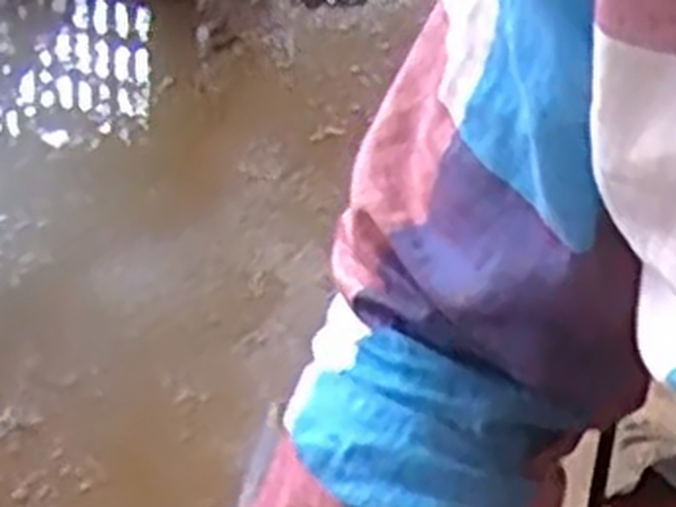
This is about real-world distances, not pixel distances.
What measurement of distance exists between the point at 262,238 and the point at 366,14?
44.8 cm

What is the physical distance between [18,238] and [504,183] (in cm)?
94.7

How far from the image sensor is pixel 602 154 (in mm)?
250

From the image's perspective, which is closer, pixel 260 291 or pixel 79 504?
pixel 79 504

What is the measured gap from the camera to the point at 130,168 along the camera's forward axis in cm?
134.0

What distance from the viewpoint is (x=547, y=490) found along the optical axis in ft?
1.23

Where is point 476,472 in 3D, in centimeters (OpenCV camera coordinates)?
(3.8, 6.0, 35.6)

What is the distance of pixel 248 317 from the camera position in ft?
3.78

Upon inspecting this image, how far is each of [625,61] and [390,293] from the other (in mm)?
143

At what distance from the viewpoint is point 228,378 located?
1073 mm

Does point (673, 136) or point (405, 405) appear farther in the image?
point (405, 405)

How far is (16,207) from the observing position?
1240 mm

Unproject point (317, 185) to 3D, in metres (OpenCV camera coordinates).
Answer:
(-0.022, -0.072, 1.334)

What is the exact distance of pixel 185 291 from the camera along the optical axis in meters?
1.15

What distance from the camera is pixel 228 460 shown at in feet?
3.33

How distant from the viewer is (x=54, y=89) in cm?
151.0

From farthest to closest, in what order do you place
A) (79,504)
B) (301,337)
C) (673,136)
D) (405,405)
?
(301,337)
(79,504)
(405,405)
(673,136)

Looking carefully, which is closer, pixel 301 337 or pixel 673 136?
pixel 673 136

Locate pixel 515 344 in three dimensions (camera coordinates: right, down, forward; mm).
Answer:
(48, 24, 342)

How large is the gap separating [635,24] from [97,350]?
0.90m

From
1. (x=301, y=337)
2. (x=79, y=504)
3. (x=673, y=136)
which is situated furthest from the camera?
(x=301, y=337)

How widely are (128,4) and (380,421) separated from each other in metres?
1.30

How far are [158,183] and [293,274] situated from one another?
23.1cm
